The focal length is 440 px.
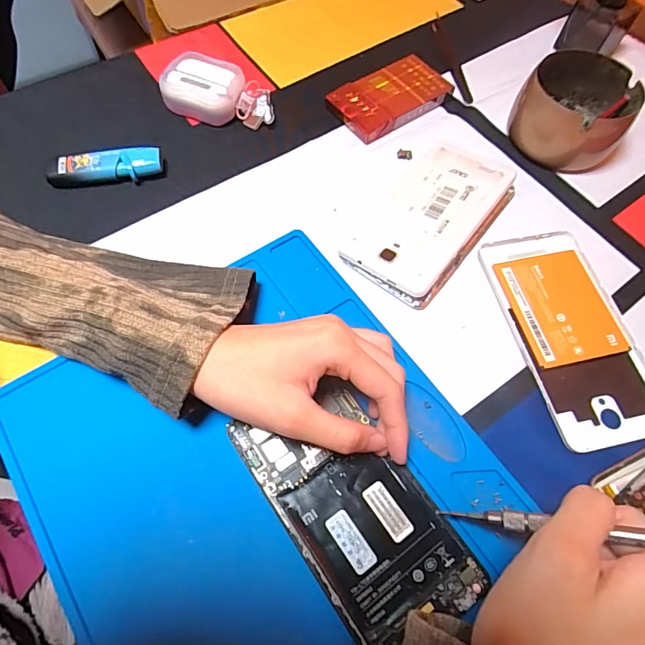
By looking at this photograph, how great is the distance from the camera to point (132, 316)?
22.7 centimetres

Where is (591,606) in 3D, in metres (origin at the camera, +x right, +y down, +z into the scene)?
(0.096, 0.102, 0.156)

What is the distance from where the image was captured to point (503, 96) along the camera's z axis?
40.8 cm

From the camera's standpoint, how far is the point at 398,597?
21.9cm

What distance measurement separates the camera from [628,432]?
26.6cm

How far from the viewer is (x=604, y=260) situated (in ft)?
1.064

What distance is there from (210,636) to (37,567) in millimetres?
241

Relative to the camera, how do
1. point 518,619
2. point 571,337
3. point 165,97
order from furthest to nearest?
point 165,97
point 571,337
point 518,619

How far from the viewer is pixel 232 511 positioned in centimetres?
23.6

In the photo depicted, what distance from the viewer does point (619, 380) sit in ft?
0.937

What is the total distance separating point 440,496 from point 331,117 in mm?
307

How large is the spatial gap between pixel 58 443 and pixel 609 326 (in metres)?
0.355

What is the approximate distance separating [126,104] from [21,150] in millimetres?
95

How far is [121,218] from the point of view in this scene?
0.321 metres

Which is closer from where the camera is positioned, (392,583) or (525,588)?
(525,588)

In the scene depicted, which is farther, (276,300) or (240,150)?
(240,150)

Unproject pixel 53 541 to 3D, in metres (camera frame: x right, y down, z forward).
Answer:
(-0.141, 0.115, 0.224)

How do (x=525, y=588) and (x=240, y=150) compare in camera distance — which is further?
(x=240, y=150)

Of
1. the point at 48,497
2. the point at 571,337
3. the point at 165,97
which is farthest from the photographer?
the point at 165,97

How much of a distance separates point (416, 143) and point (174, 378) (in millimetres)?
277

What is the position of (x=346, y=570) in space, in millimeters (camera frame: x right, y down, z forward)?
(12, 127, 223)

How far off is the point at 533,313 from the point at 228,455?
217 millimetres

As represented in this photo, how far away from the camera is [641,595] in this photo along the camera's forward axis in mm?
156
